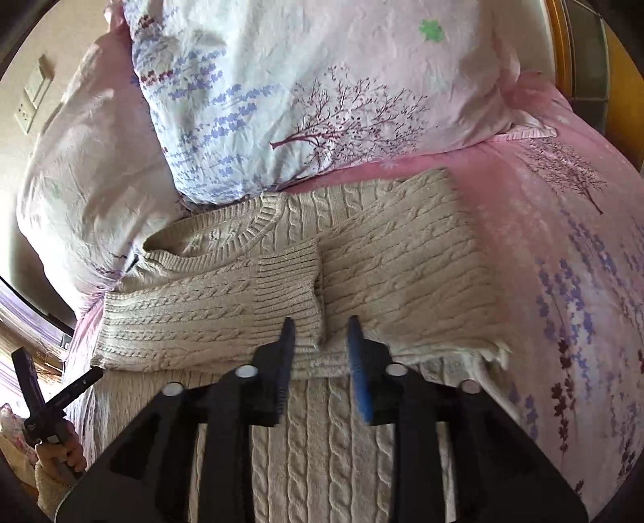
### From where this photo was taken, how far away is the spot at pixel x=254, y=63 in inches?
6.1 inches.

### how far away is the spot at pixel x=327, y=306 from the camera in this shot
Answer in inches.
6.3 inches.

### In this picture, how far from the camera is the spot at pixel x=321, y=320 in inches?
5.7 inches.

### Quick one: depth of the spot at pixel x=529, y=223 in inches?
5.5 inches.

